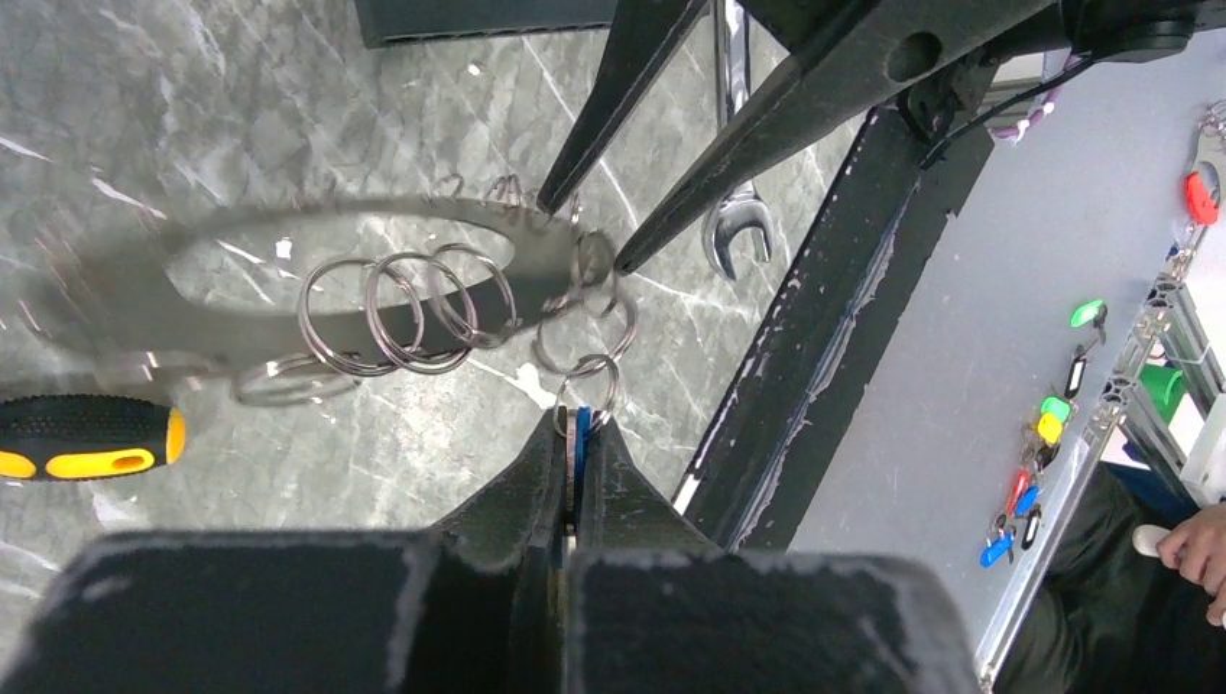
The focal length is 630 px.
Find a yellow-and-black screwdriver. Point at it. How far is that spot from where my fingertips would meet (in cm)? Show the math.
Where the fingertips would meet: at (585, 424), depth ≈ 14.9 cm
Yellow-and-black screwdriver: at (74, 437), depth ≈ 20.7 cm
Forward = object depth − fingertip depth = 20.7 − 14.9 = 5.8 cm
Right of the fingertips ≈ -17.4 cm
Down from the fingertips ≈ 1.2 cm
Total distance = √(forward² + right² + down²) = √(5.8² + (-17.4)² + 1.2²) = 18.4 cm
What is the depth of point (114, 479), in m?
0.239
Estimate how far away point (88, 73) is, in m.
0.210
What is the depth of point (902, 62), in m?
0.114
